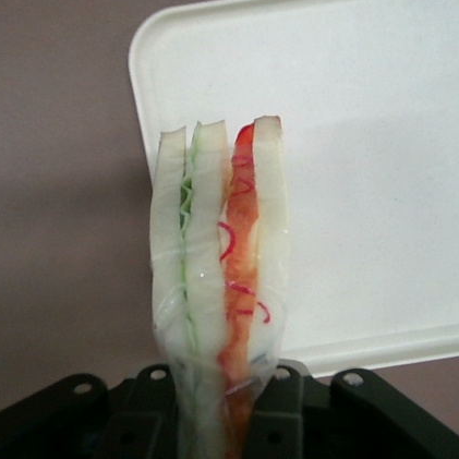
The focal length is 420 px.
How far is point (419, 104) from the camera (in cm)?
28.8
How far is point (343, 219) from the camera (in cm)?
30.1
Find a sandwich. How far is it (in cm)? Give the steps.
Location: (218, 275)
Edges: (152, 287), (286, 287)
Size in pixels = 286 - 152 = 134 px
Actual size ≈ 3.6 cm
Depth = focal length * actual size / size in pixels = 420 * 3.6 / 134 = 11.3 cm
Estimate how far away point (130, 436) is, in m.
0.086
